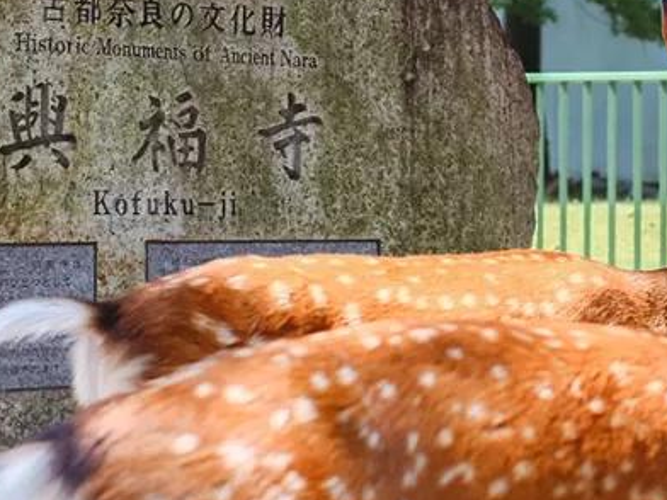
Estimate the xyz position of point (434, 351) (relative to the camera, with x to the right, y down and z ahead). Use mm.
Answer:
(151, 151, 2655)

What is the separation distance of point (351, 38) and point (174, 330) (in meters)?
2.13

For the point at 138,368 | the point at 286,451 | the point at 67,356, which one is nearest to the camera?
the point at 286,451

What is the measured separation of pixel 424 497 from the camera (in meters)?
2.46

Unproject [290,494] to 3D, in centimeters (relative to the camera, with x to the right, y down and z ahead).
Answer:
(-5, 32, 239)

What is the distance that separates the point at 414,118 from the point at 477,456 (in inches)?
124

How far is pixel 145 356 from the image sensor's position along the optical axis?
11.6 feet

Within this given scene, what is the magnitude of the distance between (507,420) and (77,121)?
2834mm

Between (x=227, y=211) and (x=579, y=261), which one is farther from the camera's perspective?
(x=227, y=211)

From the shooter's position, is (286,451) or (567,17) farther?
(567,17)

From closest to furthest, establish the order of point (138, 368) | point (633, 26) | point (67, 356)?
point (138, 368) → point (67, 356) → point (633, 26)

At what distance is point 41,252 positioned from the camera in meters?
5.09

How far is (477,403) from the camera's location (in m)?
2.57

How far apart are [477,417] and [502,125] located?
10.6ft

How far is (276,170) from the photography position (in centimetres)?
539

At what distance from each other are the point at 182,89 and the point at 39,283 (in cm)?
70

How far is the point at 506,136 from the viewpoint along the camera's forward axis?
18.7ft

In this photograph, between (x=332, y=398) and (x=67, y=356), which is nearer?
(x=332, y=398)

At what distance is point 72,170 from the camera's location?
5.14 meters

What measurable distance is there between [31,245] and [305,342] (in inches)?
99.5

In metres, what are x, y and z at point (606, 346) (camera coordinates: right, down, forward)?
(0.43, 0.15, 2.81)

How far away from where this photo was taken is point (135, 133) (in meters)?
5.21

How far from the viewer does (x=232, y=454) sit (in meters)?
2.42
